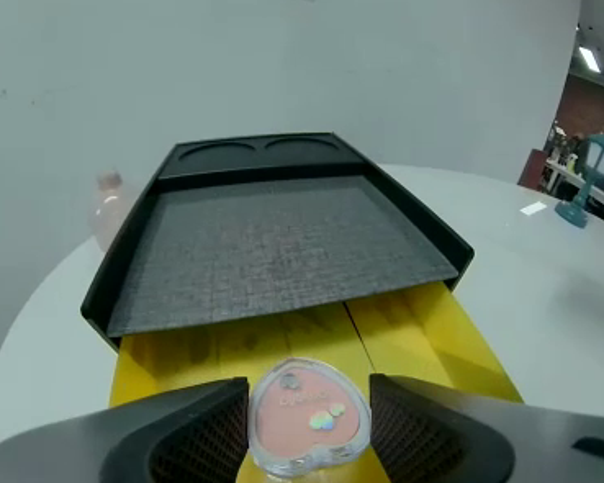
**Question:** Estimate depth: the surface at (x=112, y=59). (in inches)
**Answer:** 12.9 in.

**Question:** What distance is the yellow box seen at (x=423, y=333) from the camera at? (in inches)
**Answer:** The yellow box seen at (x=423, y=333) sits about 6.4 in away.

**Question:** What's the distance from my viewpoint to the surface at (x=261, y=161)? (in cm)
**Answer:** Estimated at 23.1 cm.

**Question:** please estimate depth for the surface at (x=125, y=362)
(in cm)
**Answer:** Estimated at 10.6 cm.

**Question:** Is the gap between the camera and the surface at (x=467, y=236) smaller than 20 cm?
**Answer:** no

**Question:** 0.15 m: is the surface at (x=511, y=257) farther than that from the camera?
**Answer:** yes

